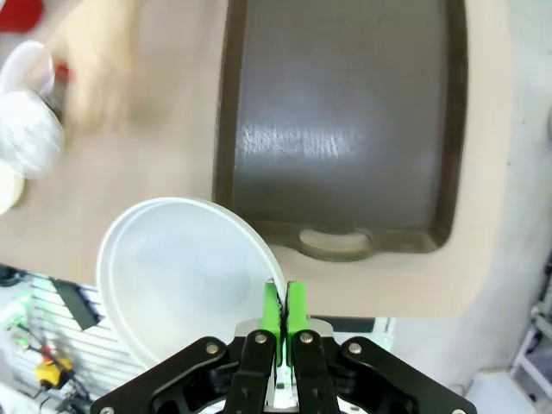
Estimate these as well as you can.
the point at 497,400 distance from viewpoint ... 1265mm
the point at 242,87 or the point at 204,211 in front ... The point at 204,211
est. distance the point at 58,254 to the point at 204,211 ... 375mm
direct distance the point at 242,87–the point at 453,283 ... 381mm
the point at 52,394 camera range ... 629mm
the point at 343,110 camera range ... 340mm
